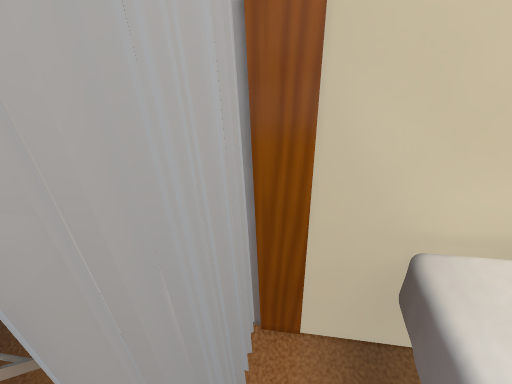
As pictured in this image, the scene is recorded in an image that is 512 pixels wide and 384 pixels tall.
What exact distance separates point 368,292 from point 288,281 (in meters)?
0.33

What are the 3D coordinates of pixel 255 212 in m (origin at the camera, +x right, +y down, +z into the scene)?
(-0.002, 0.074, 0.940)

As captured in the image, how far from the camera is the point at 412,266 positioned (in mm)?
791

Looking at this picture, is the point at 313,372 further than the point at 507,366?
Yes

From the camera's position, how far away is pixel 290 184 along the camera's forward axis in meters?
0.86

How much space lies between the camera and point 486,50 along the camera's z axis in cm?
60.4

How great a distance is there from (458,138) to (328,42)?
0.44m

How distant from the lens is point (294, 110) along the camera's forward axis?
0.73 meters

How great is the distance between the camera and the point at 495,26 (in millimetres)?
580

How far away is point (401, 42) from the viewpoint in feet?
2.04

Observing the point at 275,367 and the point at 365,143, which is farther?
the point at 275,367

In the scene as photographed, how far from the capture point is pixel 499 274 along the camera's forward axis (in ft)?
2.38

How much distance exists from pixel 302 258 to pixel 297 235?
11.7cm

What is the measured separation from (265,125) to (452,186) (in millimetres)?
593

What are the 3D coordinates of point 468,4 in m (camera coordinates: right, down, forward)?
(0.465, -0.411, 0.568)

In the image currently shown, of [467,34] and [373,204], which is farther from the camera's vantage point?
[373,204]

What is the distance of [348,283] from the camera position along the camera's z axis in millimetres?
1061

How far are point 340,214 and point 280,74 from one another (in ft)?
1.63

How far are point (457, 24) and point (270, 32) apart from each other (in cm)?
42.5

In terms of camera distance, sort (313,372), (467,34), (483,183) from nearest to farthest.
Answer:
(467,34) → (483,183) → (313,372)

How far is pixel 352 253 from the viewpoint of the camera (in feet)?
3.21

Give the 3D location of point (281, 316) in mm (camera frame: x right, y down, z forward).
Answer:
(121, 589, 1229)

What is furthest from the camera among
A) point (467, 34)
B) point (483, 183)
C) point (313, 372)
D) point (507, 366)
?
point (313, 372)
